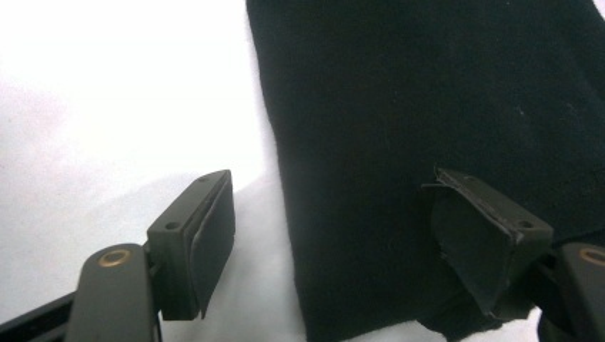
Question: Along the viewing direction, how far away is the cloth located at <428, 107>?
Answer: ~15 cm.

Question: How far into the scene is pixel <490, 280>, counting from the camera?
Answer: ~8 cm.

Question: From this vantage point, how far off is pixel <540, 281>?
Answer: ~7 cm.

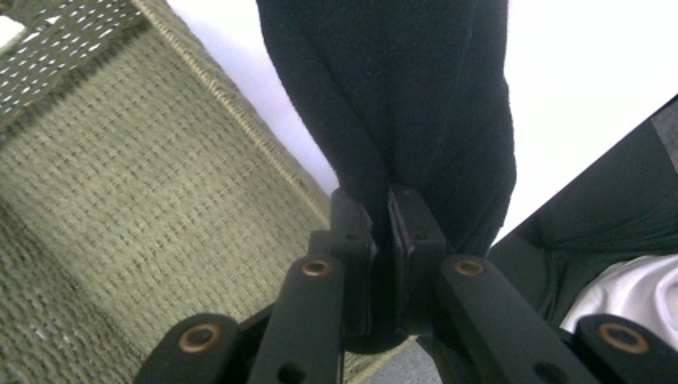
Question: Along the viewing direction, how far away is the black cloth located at <400, 104>?
Answer: ~13 cm.

Question: How far into the scene is pixel <565, 236>, counting from the camera?
Answer: ~54 cm.

Question: From this vantage point, how far off is pixel <135, 106>?
Answer: ~35 cm.

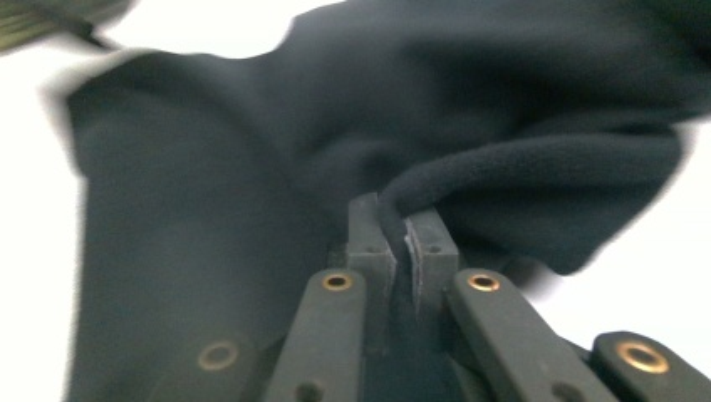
Question: Along the viewing direction, how far away is pixel <215, 300>?
Answer: ~14 cm.

Question: How far into the scene is pixel <237, 352>, counting from the camera?
Answer: ~6 cm.

Question: From this vantage point, how far off is pixel <242, 277>?
Answer: ~14 cm.

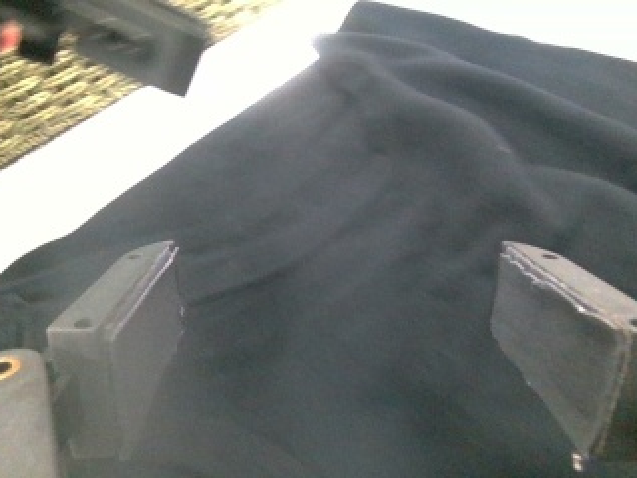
Question: Along the viewing direction, how far away is the fabric located at <430, 180>?
Answer: ~21 cm.

Question: How far into the scene is pixel <369, 154>, counting from the camera?
Answer: ~23 cm.

Question: From this vantage point, how far off is pixel <530, 156>?
Answer: ~21 cm.

